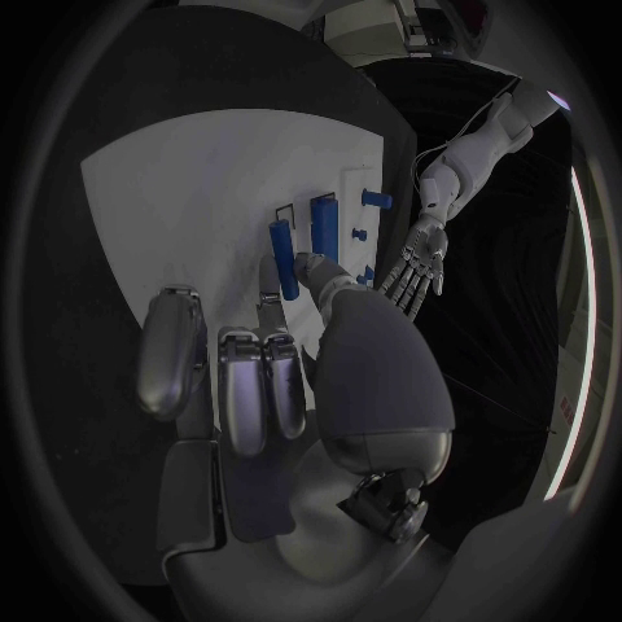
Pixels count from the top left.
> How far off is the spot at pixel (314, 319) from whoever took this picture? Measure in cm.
22.9 centimetres.
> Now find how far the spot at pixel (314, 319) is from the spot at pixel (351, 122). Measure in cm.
22.6 centimetres.
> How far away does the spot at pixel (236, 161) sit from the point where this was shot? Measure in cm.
10.2 centimetres.
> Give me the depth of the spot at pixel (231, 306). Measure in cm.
13.6 centimetres.
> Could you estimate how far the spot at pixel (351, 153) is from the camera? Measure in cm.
19.7 centimetres.
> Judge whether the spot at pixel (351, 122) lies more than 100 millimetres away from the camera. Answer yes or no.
Yes.
